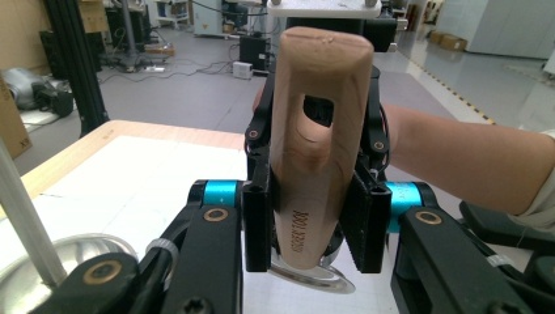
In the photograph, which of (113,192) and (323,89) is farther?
(113,192)

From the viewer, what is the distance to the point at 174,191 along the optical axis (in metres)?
0.445

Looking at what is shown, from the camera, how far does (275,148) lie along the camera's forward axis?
0.088 metres

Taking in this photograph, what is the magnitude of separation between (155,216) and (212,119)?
182.3 cm

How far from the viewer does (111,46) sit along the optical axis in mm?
3238

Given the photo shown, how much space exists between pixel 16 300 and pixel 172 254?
0.332 meters

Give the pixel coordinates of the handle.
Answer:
(321, 131)

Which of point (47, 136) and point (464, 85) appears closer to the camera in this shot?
point (47, 136)

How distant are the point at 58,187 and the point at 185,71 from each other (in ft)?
9.815

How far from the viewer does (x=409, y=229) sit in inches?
2.70

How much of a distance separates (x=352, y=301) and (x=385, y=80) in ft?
11.428

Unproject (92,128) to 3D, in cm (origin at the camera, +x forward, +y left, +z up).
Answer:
(128.3, 83.9, 12.4)

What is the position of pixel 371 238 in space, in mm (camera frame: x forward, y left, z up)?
(80, -27, -23)

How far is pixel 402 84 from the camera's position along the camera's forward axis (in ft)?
10.782

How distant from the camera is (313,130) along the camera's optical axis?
0.083m

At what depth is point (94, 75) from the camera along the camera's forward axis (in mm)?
1221

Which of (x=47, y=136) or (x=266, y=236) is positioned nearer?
(x=266, y=236)

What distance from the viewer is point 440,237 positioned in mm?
63
